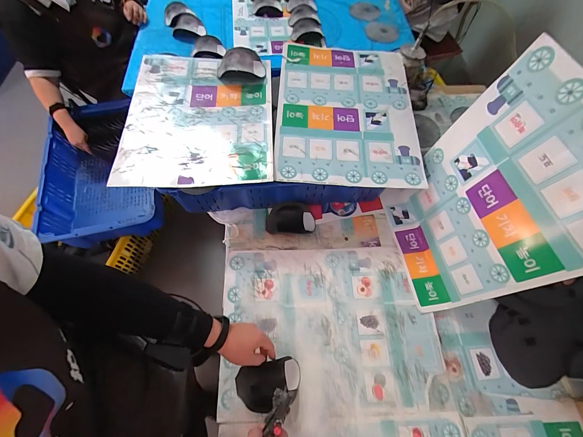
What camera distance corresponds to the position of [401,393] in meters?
0.62

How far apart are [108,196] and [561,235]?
1492 millimetres

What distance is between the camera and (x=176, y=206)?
4.221ft

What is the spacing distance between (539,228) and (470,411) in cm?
43.7

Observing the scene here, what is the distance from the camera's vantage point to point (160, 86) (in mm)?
781

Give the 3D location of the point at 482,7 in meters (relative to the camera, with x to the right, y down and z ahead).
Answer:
(1.143, -1.268, 1.630)

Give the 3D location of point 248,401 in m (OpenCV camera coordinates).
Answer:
(-0.092, 0.390, 0.579)

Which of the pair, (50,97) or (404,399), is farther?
(50,97)

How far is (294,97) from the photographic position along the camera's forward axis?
0.80m

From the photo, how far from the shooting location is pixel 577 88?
1.462 ft

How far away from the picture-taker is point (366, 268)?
29.17 inches

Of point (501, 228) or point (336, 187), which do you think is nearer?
point (501, 228)

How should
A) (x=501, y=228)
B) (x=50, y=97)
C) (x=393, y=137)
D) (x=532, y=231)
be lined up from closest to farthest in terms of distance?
(x=532, y=231), (x=501, y=228), (x=393, y=137), (x=50, y=97)

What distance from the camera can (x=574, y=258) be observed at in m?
0.46

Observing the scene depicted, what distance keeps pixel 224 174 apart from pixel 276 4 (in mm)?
1018

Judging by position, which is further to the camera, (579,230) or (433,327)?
(433,327)

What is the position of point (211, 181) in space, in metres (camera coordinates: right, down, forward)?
(-0.193, -0.089, 0.652)

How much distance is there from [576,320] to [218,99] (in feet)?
3.59

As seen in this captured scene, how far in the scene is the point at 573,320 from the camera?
66.8cm

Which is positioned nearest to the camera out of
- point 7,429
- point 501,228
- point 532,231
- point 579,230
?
point 7,429

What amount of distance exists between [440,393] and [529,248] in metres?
0.38

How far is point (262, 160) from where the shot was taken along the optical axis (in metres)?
0.68

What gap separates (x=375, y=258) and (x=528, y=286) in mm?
320
